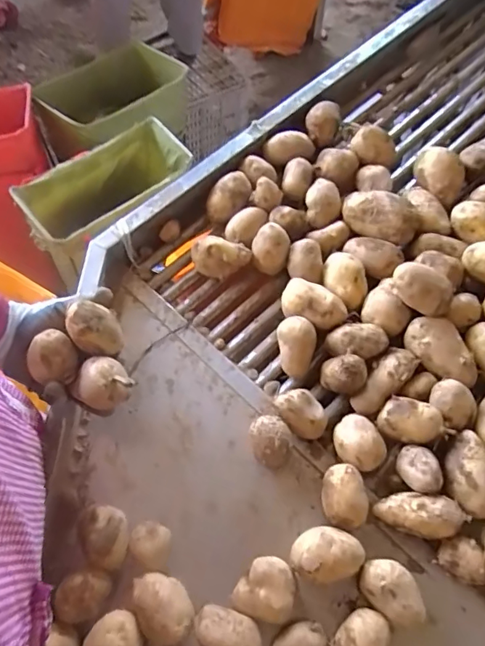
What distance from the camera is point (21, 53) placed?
237.6cm

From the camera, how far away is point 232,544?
0.563 m

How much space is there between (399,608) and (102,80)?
5.168ft

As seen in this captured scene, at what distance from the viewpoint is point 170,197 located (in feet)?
2.362

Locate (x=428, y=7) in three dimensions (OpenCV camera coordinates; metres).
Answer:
(0.338, -0.573, 0.904)

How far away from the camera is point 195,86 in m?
1.813

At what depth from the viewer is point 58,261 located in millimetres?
979

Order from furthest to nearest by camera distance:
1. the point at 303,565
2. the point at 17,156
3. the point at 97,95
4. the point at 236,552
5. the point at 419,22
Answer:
the point at 97,95 → the point at 17,156 → the point at 419,22 → the point at 236,552 → the point at 303,565

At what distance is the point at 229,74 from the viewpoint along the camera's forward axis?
181.3 centimetres

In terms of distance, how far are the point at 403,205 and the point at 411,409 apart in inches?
11.61

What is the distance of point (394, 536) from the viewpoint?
1.828 ft

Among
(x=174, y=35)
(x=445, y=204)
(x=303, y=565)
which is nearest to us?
(x=303, y=565)

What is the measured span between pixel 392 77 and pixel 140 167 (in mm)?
576

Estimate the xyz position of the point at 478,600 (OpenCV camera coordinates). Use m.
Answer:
(0.263, 0.310, 0.527)

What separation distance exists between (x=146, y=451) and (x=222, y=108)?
5.081 ft

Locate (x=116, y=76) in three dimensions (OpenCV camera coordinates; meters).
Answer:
(-0.372, -0.728, 1.468)

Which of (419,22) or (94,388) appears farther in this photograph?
(419,22)

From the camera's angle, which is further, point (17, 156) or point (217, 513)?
point (17, 156)

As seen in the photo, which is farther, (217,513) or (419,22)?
(419,22)

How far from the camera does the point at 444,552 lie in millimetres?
524

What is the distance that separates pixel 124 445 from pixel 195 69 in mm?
1622

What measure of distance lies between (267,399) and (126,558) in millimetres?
249

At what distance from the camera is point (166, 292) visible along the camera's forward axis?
28.43 inches
